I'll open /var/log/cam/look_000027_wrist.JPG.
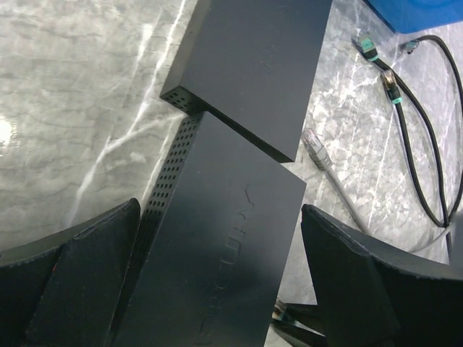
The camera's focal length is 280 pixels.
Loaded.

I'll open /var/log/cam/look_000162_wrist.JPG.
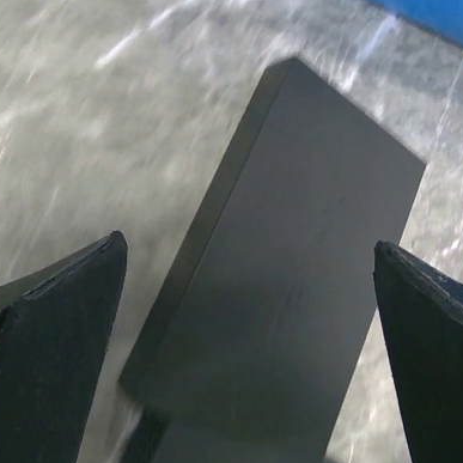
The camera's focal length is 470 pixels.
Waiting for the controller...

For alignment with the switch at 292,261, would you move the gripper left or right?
right
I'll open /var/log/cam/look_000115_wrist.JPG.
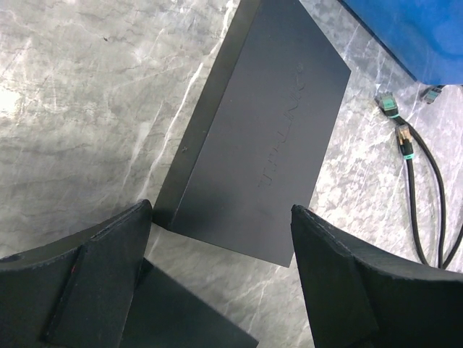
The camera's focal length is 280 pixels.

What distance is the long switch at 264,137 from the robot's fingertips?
0.050 metres
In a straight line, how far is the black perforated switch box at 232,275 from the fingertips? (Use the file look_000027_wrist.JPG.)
0.043 metres
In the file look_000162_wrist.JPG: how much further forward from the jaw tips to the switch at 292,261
0.027 metres
